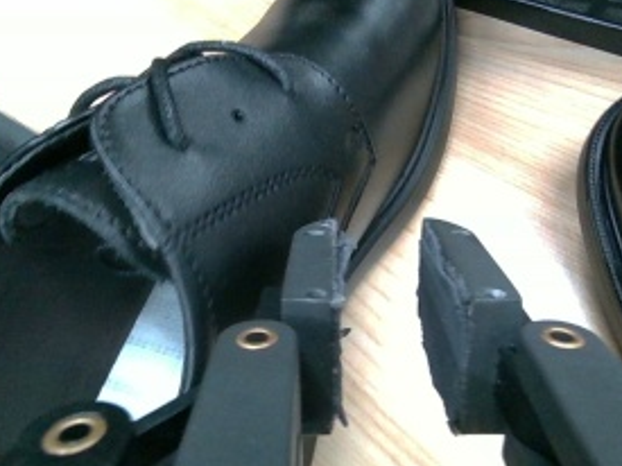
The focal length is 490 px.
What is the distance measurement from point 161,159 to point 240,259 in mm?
30

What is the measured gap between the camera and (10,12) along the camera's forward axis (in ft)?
1.230

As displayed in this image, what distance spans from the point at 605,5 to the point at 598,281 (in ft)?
0.400

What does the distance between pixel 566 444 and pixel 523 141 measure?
15.9 cm

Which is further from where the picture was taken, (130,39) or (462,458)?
(130,39)

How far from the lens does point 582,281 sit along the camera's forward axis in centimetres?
15.8

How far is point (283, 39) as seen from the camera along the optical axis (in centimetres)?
14.8

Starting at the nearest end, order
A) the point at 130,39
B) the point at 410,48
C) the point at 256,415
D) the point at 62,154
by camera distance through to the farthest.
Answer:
the point at 256,415 < the point at 62,154 < the point at 410,48 < the point at 130,39

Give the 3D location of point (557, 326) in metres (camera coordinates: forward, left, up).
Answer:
(0.069, -0.036, -0.014)

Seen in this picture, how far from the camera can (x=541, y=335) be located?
0.221 ft

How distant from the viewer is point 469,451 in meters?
0.148

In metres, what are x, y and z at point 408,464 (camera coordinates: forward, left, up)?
(0.152, -0.031, -0.073)

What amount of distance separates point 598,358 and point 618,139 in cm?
9.9

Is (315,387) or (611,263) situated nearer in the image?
(315,387)

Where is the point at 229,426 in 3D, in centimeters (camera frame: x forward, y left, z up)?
(5.5, 0.9, -2.1)

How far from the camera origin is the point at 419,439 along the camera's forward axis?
0.154 meters

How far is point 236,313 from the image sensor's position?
3.48 inches

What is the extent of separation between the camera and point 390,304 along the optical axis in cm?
17.7

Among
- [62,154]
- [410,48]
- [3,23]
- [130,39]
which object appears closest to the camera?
[62,154]

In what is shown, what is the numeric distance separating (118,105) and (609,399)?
10.0cm

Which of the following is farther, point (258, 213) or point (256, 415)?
point (258, 213)

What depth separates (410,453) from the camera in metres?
0.153

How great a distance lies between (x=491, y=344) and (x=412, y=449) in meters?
0.096
